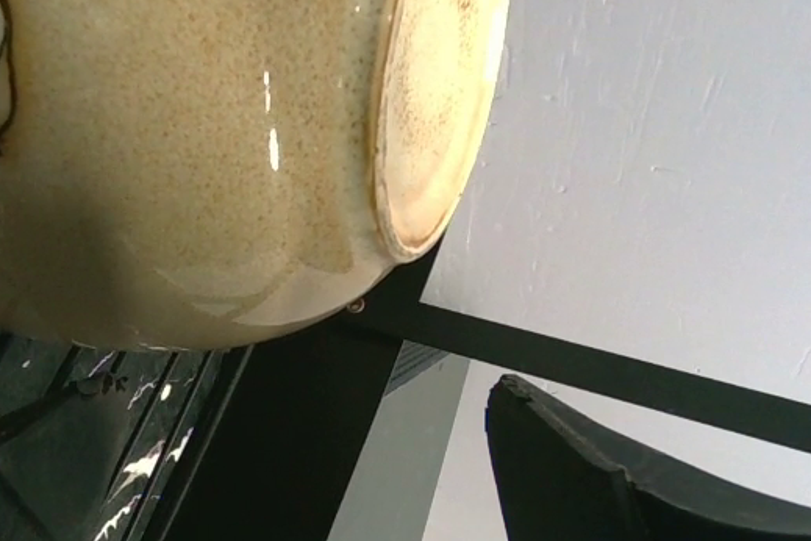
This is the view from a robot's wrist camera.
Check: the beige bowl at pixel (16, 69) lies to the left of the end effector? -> yes
